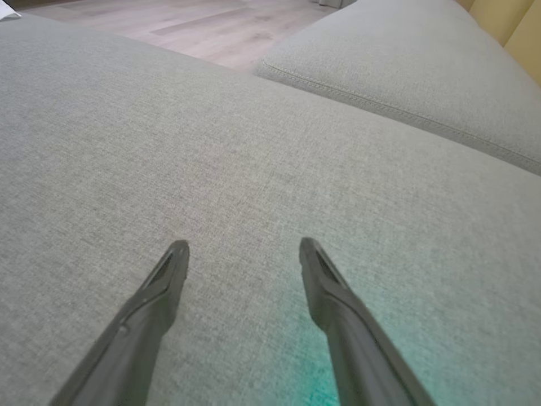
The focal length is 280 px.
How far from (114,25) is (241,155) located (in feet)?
6.124

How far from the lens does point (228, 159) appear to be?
164 millimetres

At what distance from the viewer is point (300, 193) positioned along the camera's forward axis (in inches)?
6.10

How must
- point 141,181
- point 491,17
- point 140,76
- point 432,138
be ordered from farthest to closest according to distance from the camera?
point 491,17 → point 432,138 → point 140,76 → point 141,181

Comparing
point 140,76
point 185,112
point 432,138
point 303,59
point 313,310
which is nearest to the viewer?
point 313,310

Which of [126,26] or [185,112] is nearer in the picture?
[185,112]

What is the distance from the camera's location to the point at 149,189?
13.5 cm

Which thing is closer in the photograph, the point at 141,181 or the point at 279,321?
the point at 279,321

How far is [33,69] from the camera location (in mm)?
209

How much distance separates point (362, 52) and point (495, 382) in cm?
51.2

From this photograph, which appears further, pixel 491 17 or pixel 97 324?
pixel 491 17

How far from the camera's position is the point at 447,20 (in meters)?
1.014

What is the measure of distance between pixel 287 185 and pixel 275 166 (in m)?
0.017

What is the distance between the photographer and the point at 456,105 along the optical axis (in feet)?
1.423

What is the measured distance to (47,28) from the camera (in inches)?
11.96

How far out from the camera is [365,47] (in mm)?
520

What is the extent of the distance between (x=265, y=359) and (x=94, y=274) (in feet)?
0.237

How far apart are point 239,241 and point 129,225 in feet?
0.162

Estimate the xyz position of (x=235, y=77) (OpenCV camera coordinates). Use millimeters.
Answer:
(-34, -120, 274)

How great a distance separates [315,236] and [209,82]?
0.606 feet

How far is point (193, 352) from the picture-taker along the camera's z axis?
8.8 centimetres

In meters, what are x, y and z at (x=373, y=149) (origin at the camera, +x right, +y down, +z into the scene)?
(0.074, -0.038, 0.213)

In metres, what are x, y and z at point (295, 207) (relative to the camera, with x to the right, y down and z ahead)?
(0.012, 0.002, 0.146)
